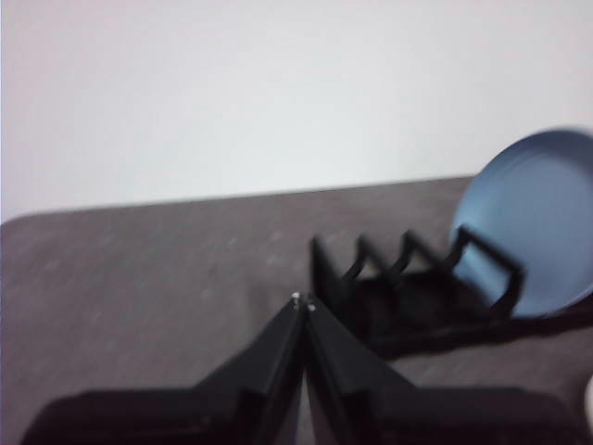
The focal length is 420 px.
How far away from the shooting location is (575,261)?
0.38 meters

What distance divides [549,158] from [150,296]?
46.0cm

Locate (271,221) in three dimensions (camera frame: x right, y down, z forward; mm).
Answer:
(-52, -3, 676)

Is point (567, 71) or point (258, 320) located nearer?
point (258, 320)

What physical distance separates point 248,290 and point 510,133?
658mm

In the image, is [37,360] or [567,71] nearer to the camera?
[37,360]

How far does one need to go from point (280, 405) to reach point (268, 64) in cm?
70.6

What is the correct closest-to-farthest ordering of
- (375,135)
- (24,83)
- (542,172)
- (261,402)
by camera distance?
1. (261,402)
2. (542,172)
3. (24,83)
4. (375,135)

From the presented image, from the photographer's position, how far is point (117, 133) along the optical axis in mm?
715

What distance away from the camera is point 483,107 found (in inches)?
32.43

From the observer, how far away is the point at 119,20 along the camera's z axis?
2.141 feet

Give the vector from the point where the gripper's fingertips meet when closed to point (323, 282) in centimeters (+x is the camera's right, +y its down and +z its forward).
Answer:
(2.1, 3.4, 29.7)

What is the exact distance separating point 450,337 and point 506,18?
650 mm

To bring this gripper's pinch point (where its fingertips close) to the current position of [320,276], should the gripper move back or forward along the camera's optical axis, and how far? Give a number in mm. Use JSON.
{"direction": "forward", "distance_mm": 307}

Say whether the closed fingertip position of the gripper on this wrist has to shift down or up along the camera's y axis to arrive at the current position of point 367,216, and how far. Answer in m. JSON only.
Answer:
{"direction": "up", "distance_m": 0.038}

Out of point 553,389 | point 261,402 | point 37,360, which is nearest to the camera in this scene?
point 261,402

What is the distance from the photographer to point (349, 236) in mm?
621

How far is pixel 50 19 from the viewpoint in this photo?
63.3 cm

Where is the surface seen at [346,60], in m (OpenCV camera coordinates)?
(0.076, -0.286, 0.742)

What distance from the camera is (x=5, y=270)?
54.7cm

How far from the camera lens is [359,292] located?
434 mm

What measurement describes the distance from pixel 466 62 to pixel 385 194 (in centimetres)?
28.6

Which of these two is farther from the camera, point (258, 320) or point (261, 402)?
point (258, 320)

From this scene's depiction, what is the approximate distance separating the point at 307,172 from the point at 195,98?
9.52 inches

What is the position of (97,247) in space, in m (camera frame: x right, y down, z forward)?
(-0.293, 0.035, 0.602)

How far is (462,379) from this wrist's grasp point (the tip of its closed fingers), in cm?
28.4

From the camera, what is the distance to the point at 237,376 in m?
0.08
